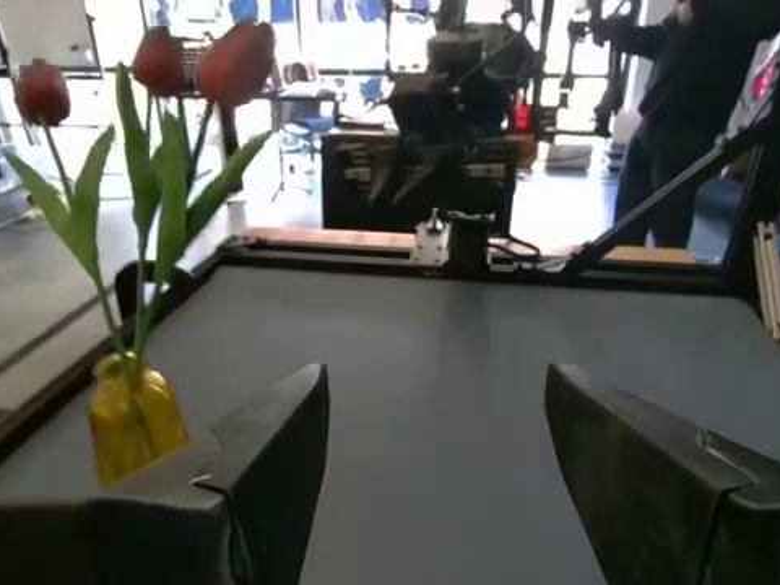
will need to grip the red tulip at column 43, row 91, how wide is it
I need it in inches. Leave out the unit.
1.3
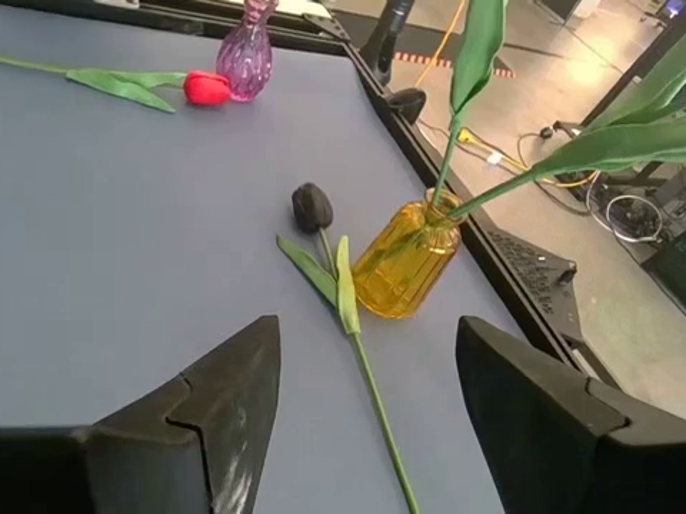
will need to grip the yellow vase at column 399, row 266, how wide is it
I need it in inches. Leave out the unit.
2.3
